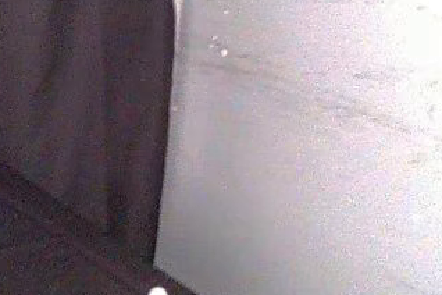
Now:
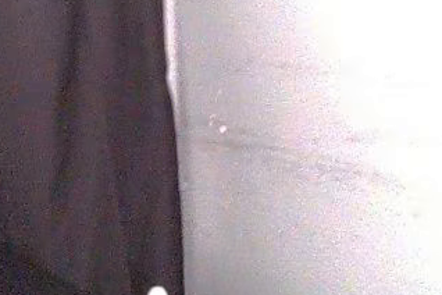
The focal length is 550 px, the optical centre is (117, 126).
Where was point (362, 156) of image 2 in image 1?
[369, 95]
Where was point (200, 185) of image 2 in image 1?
[192, 110]
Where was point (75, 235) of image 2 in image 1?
[55, 146]
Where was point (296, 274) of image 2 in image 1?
[278, 211]
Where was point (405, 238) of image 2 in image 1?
[399, 185]
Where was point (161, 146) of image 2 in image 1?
[157, 63]
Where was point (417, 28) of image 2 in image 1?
out of view
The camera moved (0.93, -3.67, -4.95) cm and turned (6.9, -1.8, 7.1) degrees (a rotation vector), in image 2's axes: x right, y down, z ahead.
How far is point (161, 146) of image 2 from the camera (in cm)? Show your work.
Same point in image 1: (157, 63)
Lens distortion: small
Corrected for the turn = (157, 63) rotated by (-6.9, 1.8, -7.1) degrees = (170, 124)
Disparity in y = 124 - 146 = -22 px
Pixels from centre = 124 - 126 = -2 px
Depth = (focal length * move down - pixels from centre * move ahead) / disparity = (550 * (-3.67) - (-2) * (-4.95)) / (-22) = (-2018.5 - 9.9) / (-22) = -2028.4 / (-22) = 92.2 cm
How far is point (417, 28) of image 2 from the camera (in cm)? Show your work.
Same point in image 1: out of view, so can't triangulate
Depth by eye ≈ 63.3 cm
